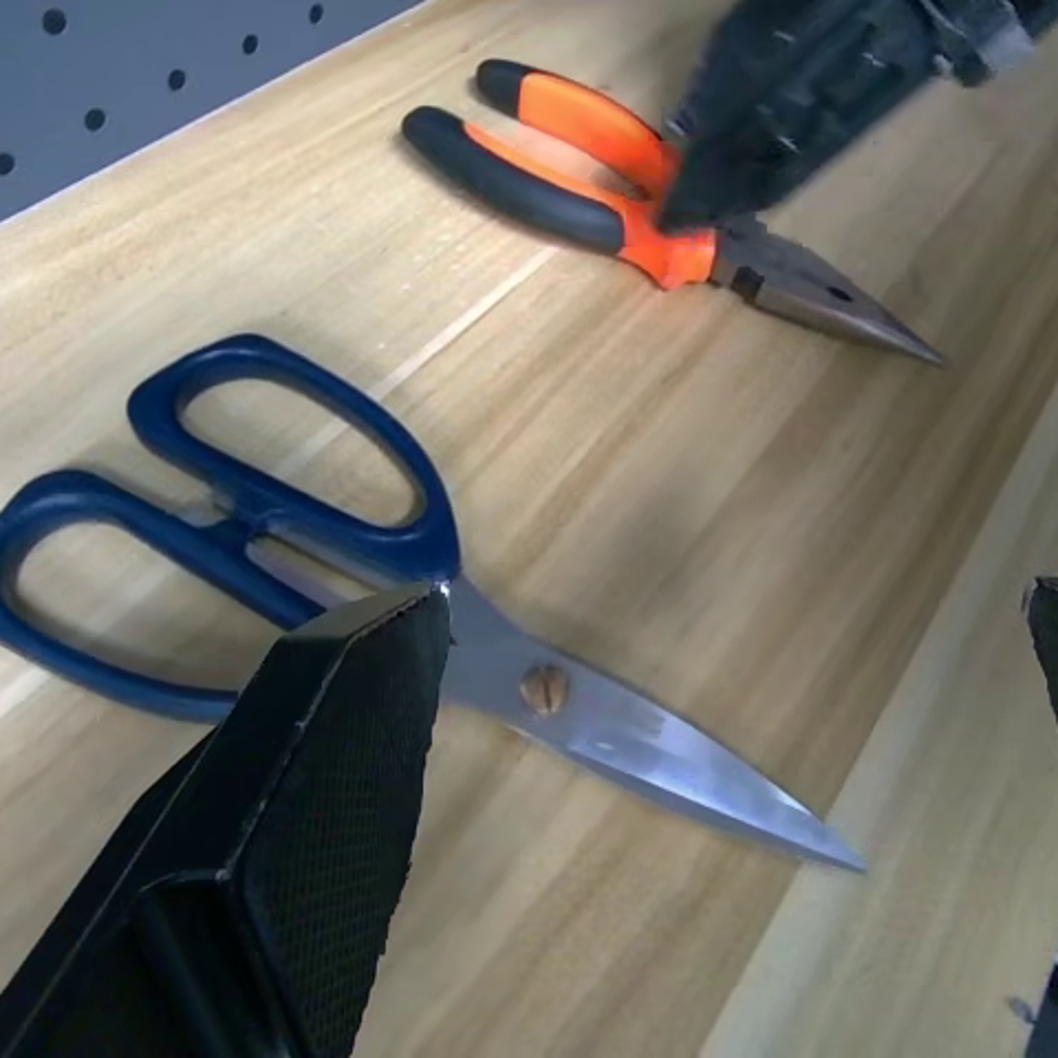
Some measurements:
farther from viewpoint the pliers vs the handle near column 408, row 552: the pliers
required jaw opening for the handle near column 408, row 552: 1.6 inches
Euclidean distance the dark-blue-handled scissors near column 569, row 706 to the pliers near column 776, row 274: 5.3 inches
